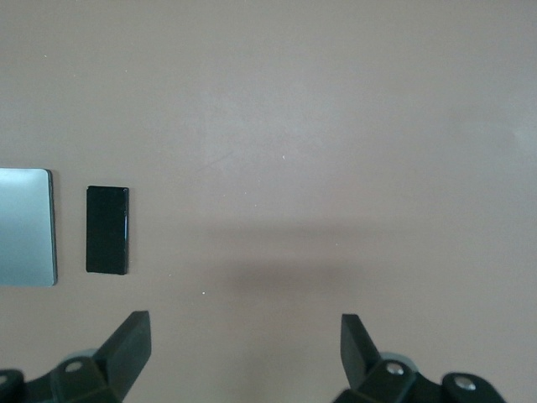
For grasp planning: is the width of the slim black phone seen at (106, 217) less than 3 cm?
no
Given the location of the slim black phone seen at (106, 217), what camera-frame translation (left/right, up/down, forward/back) would bring the silver laptop seen at (27, 207) to it? I need it in centimetres. Roughly is fine. Positive means right and down and forward.
(14, 2, 0)
